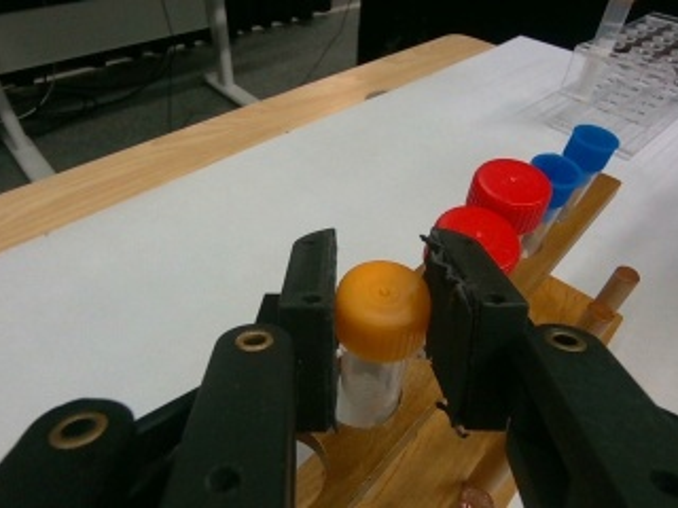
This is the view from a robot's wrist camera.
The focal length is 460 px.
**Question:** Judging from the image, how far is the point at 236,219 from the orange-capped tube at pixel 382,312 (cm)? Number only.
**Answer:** 24.1

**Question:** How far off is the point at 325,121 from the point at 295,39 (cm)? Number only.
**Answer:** 213.0

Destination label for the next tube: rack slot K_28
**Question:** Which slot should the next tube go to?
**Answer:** Slot K_28

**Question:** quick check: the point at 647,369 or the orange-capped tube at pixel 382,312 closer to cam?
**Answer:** orange-capped tube at pixel 382,312

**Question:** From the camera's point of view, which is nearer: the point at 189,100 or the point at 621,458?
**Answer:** point at 621,458

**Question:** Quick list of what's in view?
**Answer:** A black gripper, tubes with orange, red and blue caps, a wooden rack, a clear plastic rack and a white-topped table with a wooden edge.

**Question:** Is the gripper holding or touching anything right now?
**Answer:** The orange-capped clear tube is between its jaws.

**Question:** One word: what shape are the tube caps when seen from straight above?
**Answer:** Round

